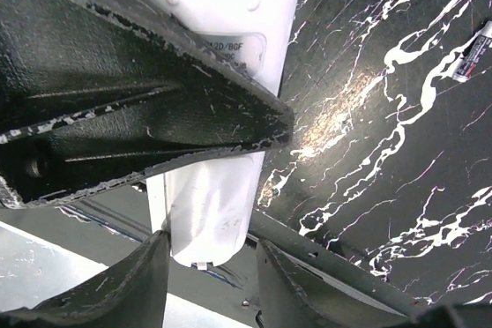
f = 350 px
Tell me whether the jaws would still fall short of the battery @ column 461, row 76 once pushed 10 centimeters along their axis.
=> Yes
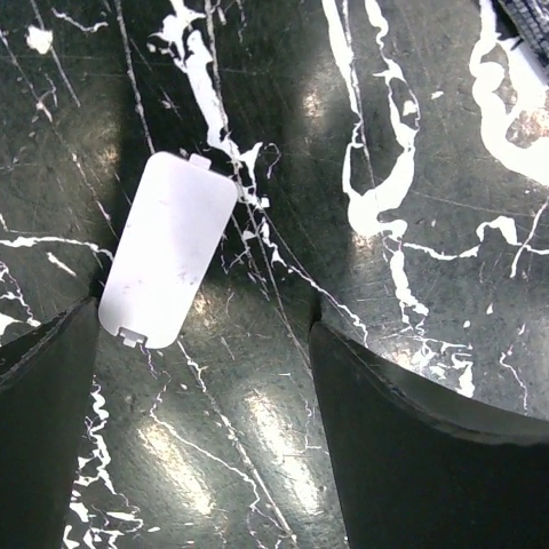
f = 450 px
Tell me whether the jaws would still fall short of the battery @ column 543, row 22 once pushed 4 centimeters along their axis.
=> No
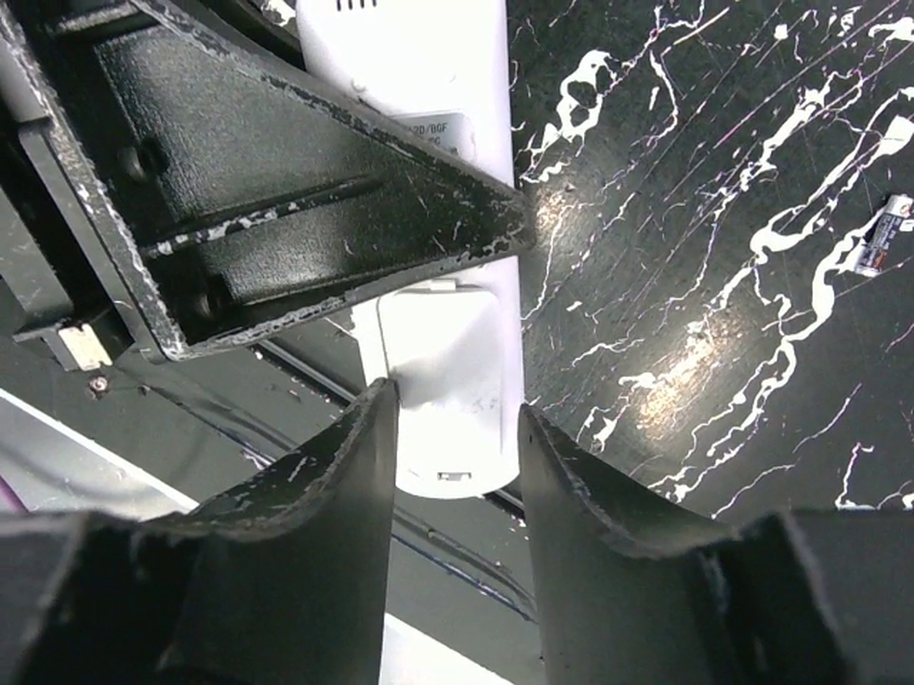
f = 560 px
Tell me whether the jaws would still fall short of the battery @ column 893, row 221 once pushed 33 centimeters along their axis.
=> No
